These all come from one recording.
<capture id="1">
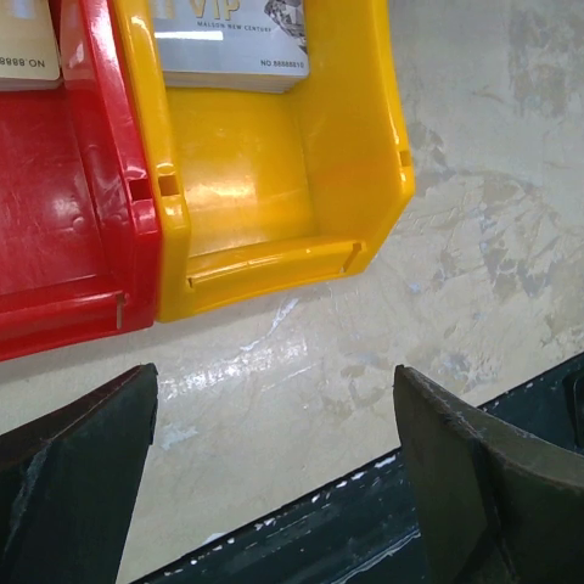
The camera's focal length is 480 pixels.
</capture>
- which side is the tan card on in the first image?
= left
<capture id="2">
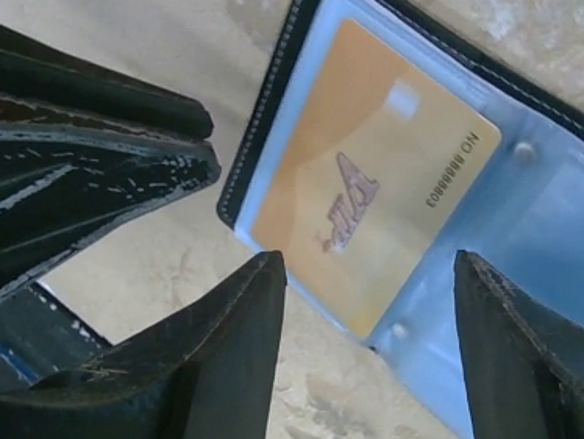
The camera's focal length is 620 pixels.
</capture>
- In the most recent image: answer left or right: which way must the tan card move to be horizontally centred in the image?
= left
